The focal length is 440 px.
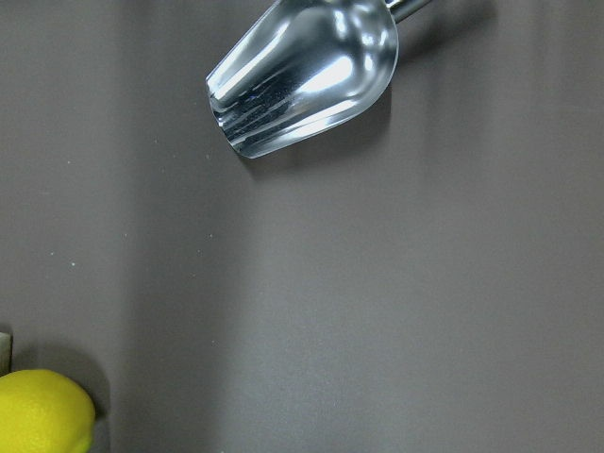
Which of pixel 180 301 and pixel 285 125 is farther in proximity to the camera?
pixel 180 301

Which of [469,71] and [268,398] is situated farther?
[268,398]

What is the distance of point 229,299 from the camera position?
1.175 ft

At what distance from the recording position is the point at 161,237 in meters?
0.359

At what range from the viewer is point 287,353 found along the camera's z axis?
358mm

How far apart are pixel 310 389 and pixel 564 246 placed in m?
0.231

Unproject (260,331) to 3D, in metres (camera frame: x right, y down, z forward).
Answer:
(-0.035, 0.087, 0.358)

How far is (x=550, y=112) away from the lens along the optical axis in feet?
1.095

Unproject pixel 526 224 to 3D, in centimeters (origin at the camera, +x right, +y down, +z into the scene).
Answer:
(17.4, -0.1, 34.0)

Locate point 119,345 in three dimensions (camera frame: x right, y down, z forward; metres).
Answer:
(-0.154, 0.101, 0.366)

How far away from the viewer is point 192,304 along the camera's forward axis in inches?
14.18

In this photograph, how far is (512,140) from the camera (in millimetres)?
337

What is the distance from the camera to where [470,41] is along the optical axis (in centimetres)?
33.4

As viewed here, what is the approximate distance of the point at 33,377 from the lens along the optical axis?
336 mm

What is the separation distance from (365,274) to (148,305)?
0.594ft

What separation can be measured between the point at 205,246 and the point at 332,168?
0.398 ft

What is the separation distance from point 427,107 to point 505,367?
216mm

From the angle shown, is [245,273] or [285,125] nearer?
[285,125]

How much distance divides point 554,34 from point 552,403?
288 millimetres

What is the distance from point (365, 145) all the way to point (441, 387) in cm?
20.3

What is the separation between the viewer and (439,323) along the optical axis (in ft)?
1.145
